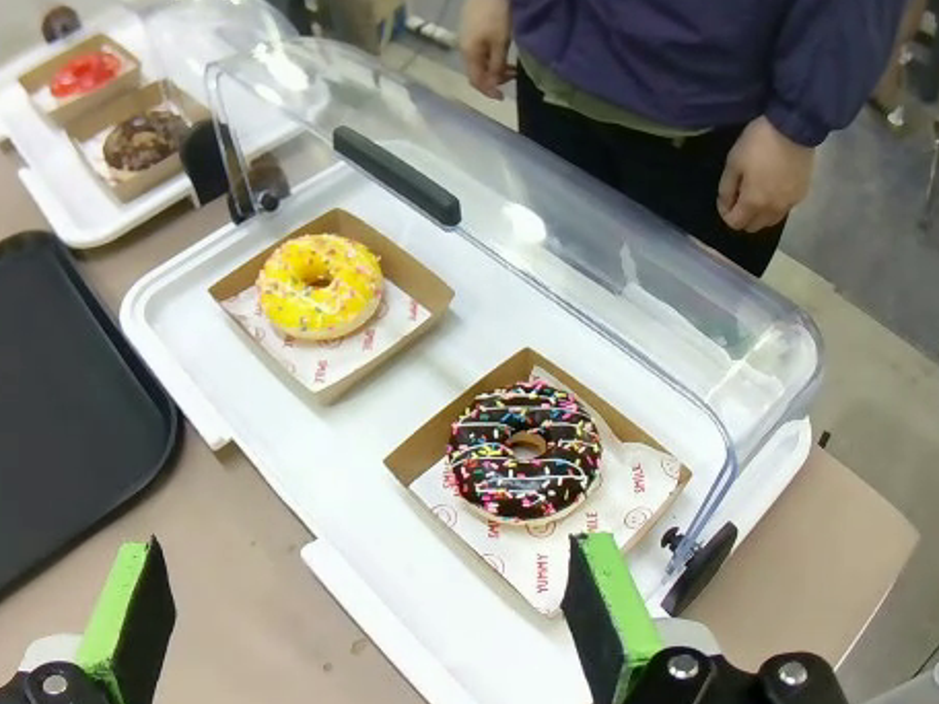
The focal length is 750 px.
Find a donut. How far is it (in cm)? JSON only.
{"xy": [534, 416], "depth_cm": 44.7}
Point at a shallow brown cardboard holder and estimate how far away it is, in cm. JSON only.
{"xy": [402, 270], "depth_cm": 56.1}
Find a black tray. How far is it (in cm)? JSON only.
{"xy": [9, 420], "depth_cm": 53.0}
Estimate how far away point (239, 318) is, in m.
0.56
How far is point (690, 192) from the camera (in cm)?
77.0
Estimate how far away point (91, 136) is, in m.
0.76
